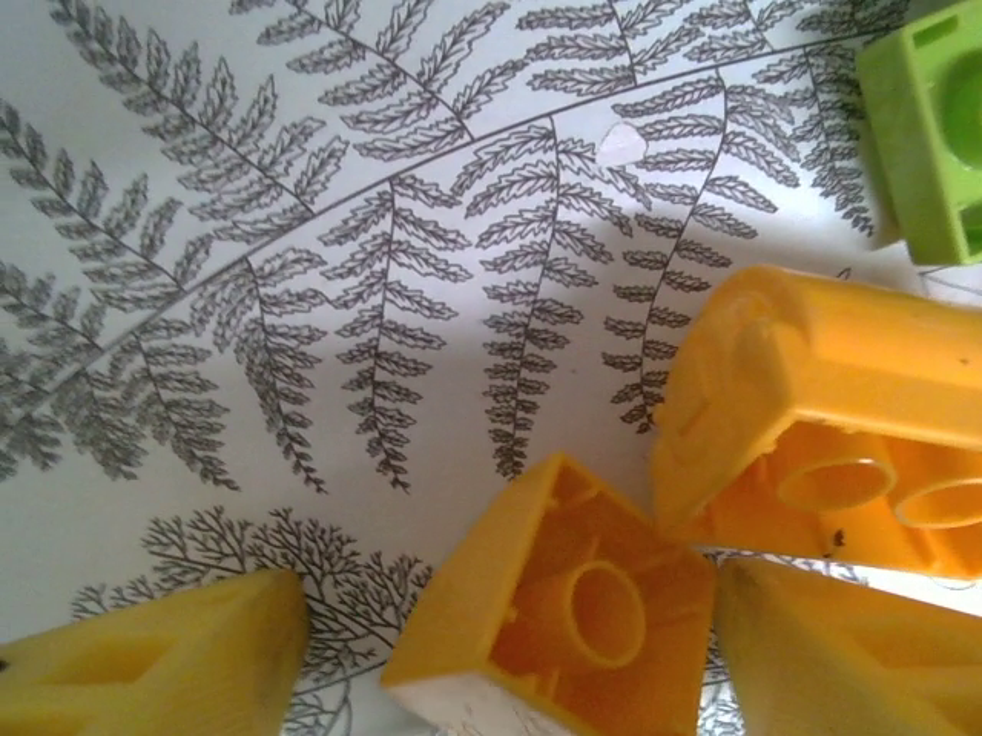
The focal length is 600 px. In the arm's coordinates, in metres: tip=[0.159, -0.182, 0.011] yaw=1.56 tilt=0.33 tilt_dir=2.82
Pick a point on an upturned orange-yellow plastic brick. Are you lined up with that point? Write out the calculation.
Upturned orange-yellow plastic brick: pixel (568, 614)
Going straight down, the gripper lands at: (507, 587)
Offset right in the picture ≈ 0.005 m
Offset up in the picture ≈ 0.008 m (measured parallel to the ground, though from here the point appears below the landing spot)
Picture right, in the arm's axes = (cos(yaw), sin(yaw)) = (cos(1.56), sin(1.56)) = (0.011, 1.000)
Picture up, in the arm's axes = (-sin(yaw), cos(yaw)) = (-1.000, 0.011)
Move = offset right * picture right + offset up * picture up = 0.005 * (0.011, 1.000) + 0.008 * (-1.000, 0.011) = (-0.008, 0.005) m
New position = tip + move = (0.159, -0.182) + (-0.008, 0.005) = (0.151, -0.177) m
Length of the move = sqrt((-0.008)^2 + 0.005^2) = 0.009 m
Lined up (within 0.02 m)? 0.009 < 0.02, so yes
